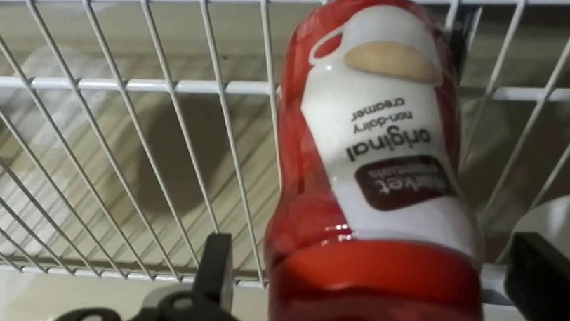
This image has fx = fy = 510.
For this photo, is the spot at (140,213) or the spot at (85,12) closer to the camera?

Looking at the spot at (140,213) and the spot at (85,12), the camera sits closer to the spot at (85,12).

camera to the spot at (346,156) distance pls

The image puts the spot at (346,156) at a depth of 0.159 metres.

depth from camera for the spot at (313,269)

The camera sees the spot at (313,269) at a depth of 0.143 metres.

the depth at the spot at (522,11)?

Relative to the camera, the spot at (522,11) sits at a depth of 0.207 metres.

